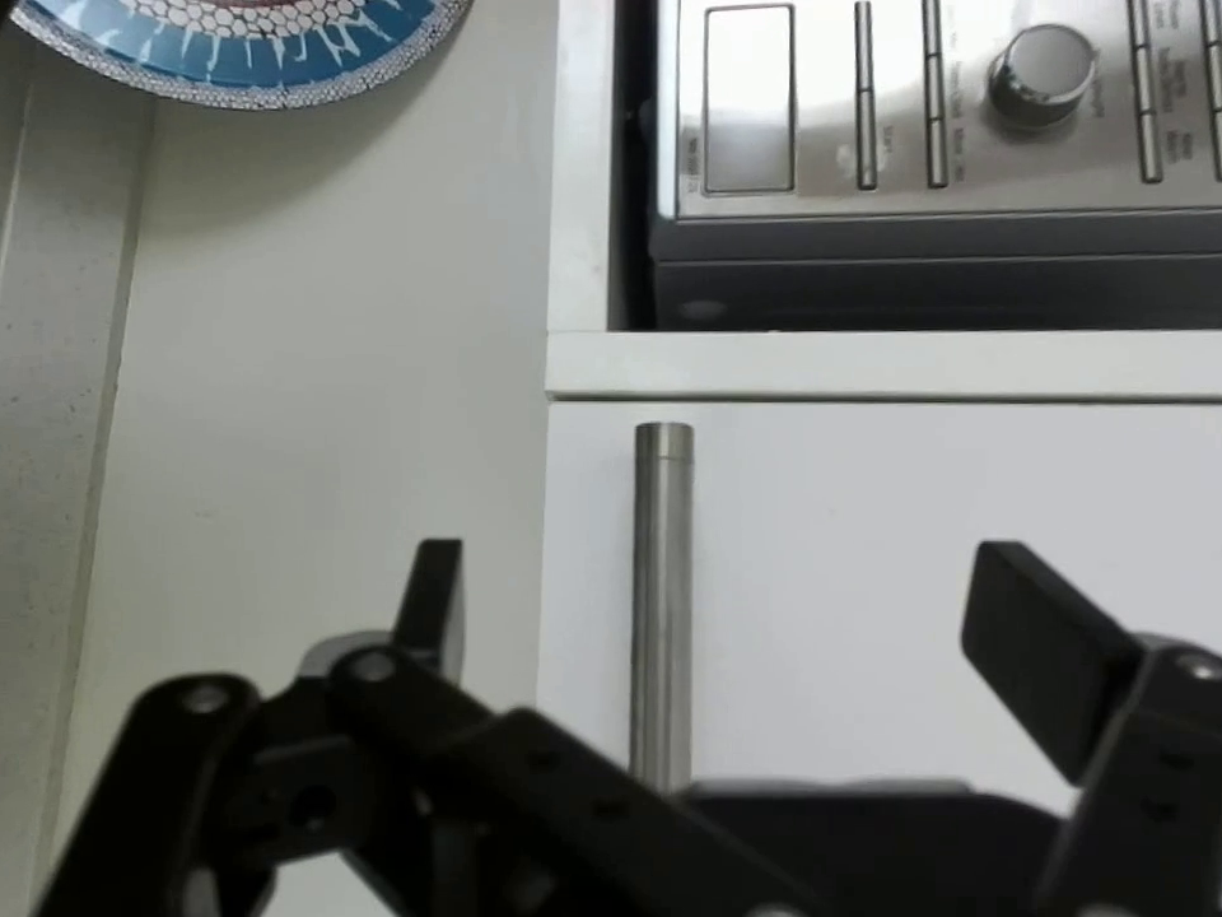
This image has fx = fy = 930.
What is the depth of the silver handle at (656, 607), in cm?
24.4
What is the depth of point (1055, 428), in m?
0.261
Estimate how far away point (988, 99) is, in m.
0.294
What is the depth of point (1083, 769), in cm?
12.8
